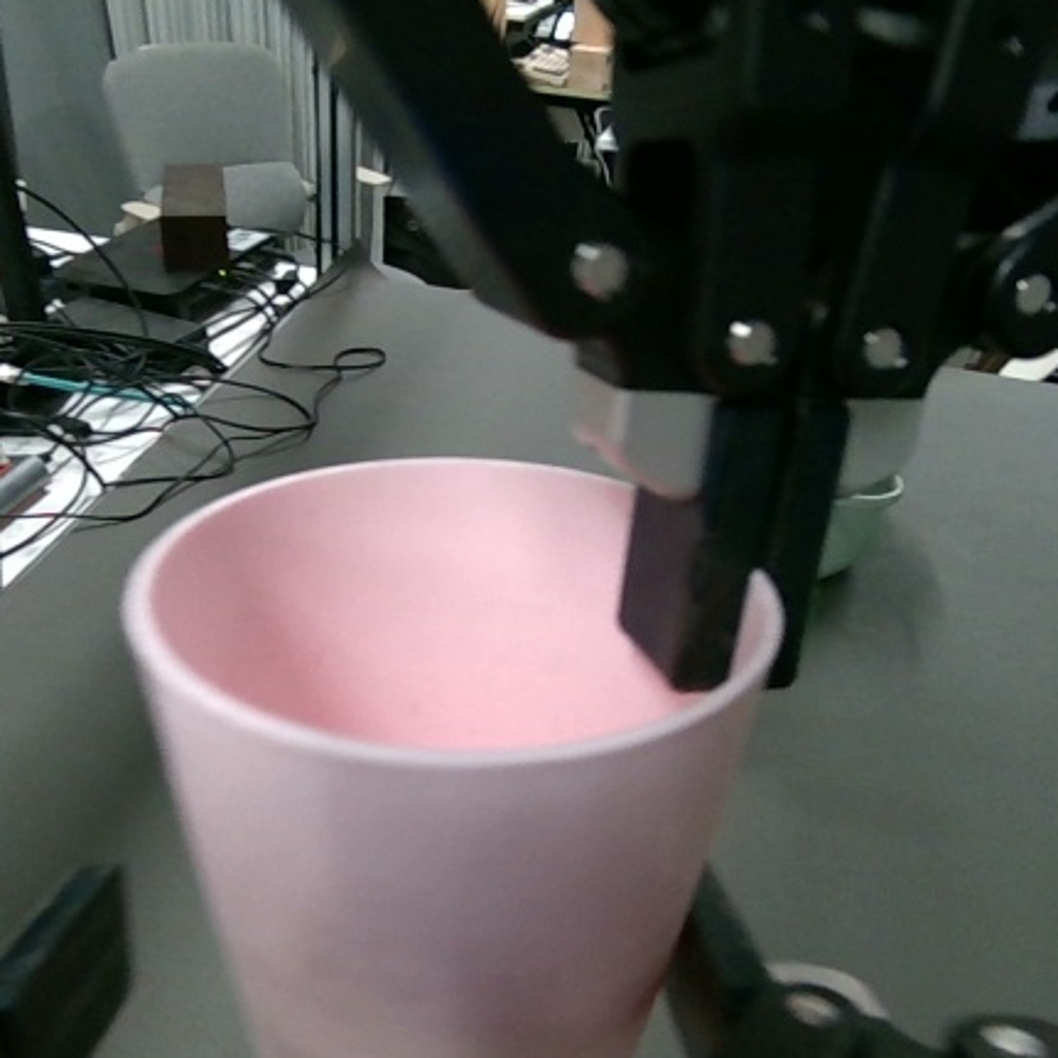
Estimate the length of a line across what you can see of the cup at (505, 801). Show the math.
Physical span ≈ 6.6 cm
Opposite edges: (177, 801), (725, 801)
Span in the image = 725 − 177 = 548 px
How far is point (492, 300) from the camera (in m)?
0.11
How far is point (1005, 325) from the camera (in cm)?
12.6
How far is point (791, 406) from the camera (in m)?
0.12
